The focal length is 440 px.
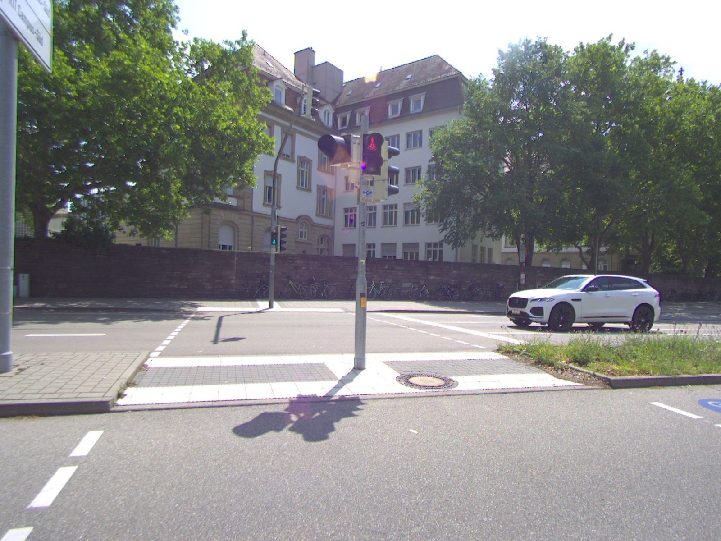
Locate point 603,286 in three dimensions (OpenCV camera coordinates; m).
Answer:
(7.11, 0.45, 13.43)

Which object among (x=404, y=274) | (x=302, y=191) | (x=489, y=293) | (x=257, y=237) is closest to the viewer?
(x=404, y=274)

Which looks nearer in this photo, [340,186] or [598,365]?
[598,365]

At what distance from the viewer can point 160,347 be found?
7183mm

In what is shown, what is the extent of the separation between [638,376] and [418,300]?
17.4m

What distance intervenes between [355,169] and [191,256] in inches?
648

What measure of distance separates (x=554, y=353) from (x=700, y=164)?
29.9 metres

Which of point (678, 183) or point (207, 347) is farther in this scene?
point (678, 183)

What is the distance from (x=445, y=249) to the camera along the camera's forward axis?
38.2 m

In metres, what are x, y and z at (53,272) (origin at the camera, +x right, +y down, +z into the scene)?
(-13.21, 0.08, 18.46)

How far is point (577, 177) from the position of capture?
2635 cm

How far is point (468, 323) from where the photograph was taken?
1289cm

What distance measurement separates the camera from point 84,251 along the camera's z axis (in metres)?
18.9

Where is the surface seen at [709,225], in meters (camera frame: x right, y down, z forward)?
(27.78, -3.43, 36.85)

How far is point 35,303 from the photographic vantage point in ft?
51.5

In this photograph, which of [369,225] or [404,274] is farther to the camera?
[369,225]

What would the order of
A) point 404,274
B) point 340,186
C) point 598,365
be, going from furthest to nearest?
point 340,186 > point 404,274 > point 598,365

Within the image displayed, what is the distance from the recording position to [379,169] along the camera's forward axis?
6.27m

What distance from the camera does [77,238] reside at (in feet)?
60.3

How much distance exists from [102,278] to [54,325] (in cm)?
1009

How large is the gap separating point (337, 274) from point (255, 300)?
5409 mm

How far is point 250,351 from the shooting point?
279 inches

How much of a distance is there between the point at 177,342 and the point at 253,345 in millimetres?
1478
